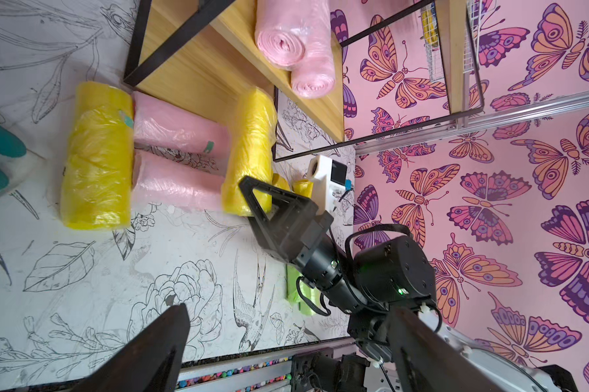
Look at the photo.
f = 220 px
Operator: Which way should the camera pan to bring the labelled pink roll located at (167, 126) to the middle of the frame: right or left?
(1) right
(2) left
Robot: 2
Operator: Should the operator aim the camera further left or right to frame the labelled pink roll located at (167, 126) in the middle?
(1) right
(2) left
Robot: 2
